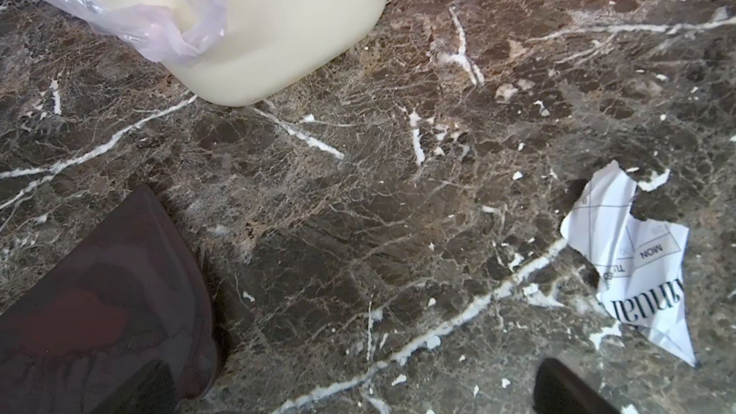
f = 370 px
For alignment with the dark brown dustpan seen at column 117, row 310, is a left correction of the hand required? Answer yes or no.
Yes.
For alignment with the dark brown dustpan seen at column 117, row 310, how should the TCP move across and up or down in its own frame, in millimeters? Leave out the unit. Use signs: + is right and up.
[-157, -107]
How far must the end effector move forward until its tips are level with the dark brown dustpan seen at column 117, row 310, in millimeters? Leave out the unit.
126
